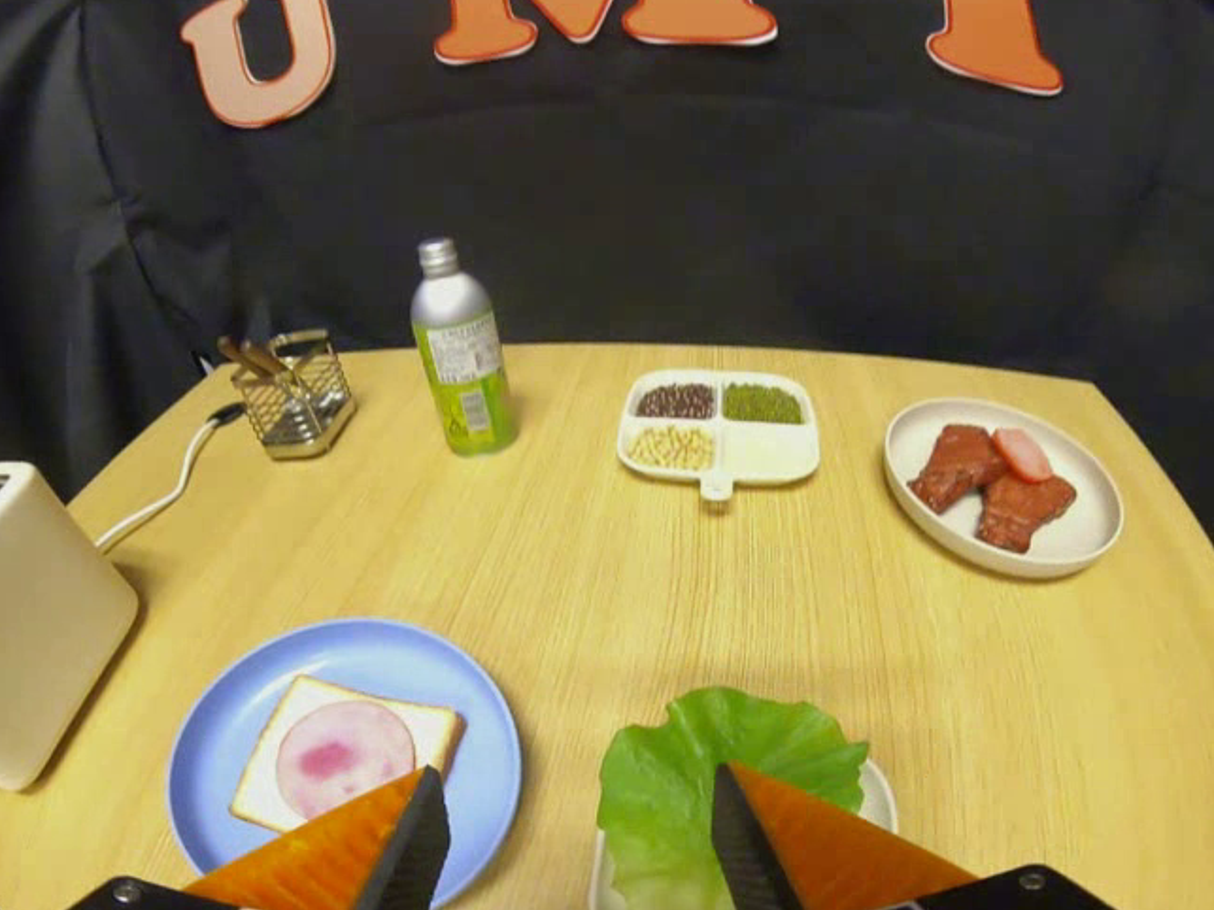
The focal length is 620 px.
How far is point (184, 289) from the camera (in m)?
0.868
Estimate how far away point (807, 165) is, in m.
0.497
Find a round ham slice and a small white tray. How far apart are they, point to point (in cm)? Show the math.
Round ham slice: at (342, 750), depth ~ 28.0 cm
Small white tray: at (769, 452), depth ~ 45.3 cm
Difference in the image plane ~ 32.9 cm
Depth difference = 45.3 - 28.0 = 17.3 cm
Straight-line distance = sqrt(difference in the image plane**2 + depth difference**2) = sqrt(32.9**2 + 17.3**2) = 37.2 cm
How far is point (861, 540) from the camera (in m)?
0.390
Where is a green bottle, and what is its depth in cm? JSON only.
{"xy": [452, 301], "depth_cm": 42.0}
